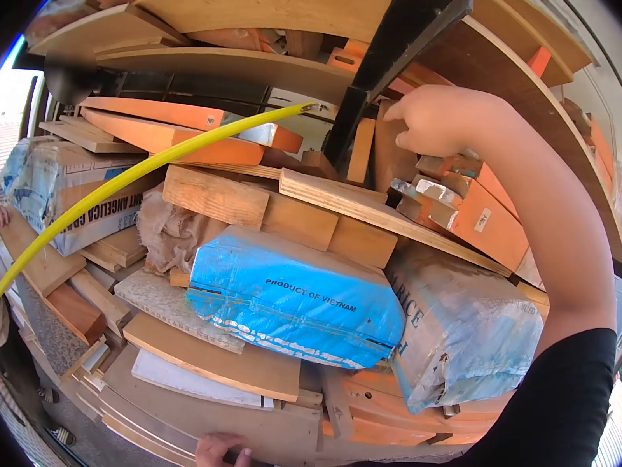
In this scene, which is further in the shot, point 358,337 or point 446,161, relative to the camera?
point 358,337

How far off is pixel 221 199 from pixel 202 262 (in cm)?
10.7

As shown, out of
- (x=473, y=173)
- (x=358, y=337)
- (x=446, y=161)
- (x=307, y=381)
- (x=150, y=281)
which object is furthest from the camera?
(x=307, y=381)

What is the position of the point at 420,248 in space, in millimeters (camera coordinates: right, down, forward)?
(211, 28, 429)

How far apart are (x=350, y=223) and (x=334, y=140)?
316 mm

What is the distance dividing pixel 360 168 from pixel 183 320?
1.571ft

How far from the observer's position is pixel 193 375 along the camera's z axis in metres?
0.356

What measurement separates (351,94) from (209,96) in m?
0.534

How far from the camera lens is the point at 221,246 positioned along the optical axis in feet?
0.973

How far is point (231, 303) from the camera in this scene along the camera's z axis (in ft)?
1.056

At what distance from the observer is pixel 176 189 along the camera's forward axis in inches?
13.57

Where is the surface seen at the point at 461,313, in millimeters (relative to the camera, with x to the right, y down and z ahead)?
(195, 104, 254)

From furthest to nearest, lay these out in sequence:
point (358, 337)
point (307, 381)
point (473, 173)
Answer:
point (307, 381), point (358, 337), point (473, 173)

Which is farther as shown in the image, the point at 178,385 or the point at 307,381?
the point at 307,381

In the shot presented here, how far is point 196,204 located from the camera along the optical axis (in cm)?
35.1

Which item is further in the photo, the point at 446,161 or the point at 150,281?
the point at 150,281

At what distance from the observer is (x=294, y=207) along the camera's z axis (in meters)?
0.363

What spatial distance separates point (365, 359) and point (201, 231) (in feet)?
1.356

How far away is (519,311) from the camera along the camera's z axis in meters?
0.256

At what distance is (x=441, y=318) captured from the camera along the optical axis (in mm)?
275

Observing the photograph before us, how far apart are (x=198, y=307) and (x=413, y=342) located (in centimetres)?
32.5

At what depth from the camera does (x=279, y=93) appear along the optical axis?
2.259 feet

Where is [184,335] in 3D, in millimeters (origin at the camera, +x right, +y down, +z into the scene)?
(-238, 186, 369)
